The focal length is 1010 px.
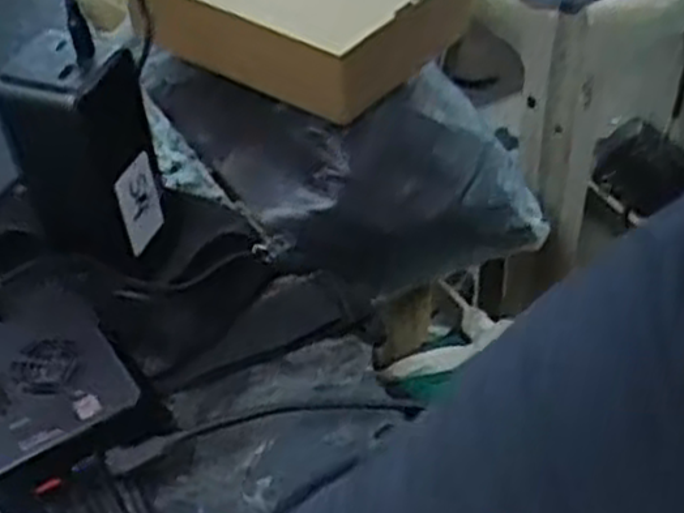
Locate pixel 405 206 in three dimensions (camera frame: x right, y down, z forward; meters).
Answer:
(0.057, -0.044, 0.910)

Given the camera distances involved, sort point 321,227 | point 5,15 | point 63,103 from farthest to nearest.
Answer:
point 321,227
point 5,15
point 63,103

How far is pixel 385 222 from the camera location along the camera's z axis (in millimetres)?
916

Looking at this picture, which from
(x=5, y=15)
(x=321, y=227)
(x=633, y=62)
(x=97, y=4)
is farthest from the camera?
(x=97, y=4)

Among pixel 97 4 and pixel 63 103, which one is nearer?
pixel 63 103

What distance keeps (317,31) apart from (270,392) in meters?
0.83

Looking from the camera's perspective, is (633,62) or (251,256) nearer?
(251,256)

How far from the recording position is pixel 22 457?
1.402 ft

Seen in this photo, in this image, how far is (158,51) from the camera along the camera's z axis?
101.2 cm

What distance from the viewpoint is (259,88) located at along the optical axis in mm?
933

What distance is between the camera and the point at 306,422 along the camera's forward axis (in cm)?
47.9

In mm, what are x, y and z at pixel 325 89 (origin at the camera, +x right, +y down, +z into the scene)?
(-14, -143, 879)

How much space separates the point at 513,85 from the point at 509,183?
39.44 inches

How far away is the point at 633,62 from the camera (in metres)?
1.16

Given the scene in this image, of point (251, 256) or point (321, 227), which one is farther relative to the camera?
point (321, 227)

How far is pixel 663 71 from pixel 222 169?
1.816 ft

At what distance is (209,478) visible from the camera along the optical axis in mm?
470

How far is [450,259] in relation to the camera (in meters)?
0.98

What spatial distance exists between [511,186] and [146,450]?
2.013ft

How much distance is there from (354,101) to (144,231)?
0.39 m

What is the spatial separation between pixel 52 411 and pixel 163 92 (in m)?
0.56

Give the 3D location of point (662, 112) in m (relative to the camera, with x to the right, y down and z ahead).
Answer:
(0.394, -0.177, 1.238)

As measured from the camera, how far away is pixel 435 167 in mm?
951
